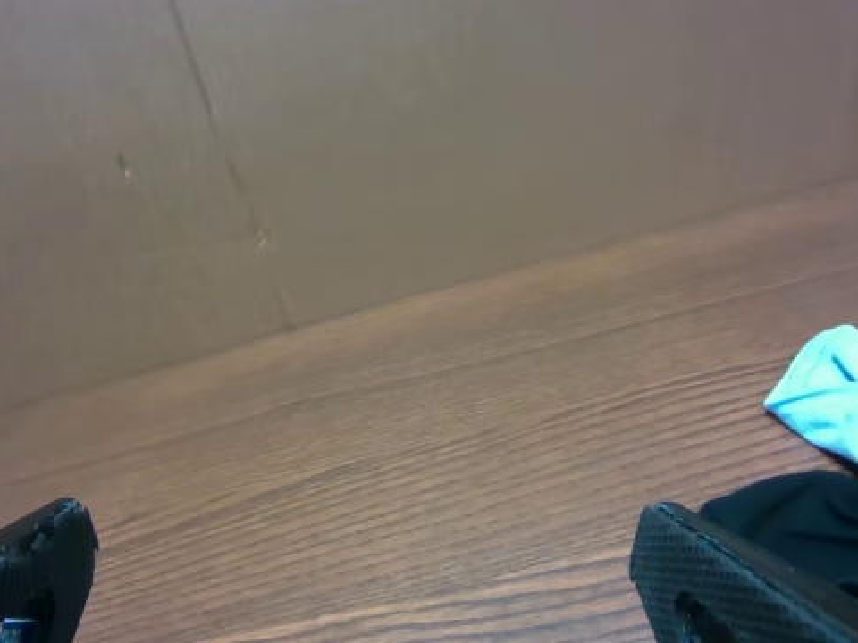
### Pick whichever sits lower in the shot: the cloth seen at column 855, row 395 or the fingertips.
The fingertips.

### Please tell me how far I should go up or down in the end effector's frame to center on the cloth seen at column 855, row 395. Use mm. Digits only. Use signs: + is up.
-89

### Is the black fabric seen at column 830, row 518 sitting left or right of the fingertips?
right

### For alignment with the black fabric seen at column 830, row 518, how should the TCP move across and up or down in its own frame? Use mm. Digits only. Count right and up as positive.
208, -116

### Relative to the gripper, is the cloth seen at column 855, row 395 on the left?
Nope.

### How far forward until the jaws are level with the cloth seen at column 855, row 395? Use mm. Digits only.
185

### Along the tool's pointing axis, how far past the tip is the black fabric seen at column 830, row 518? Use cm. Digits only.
12.6

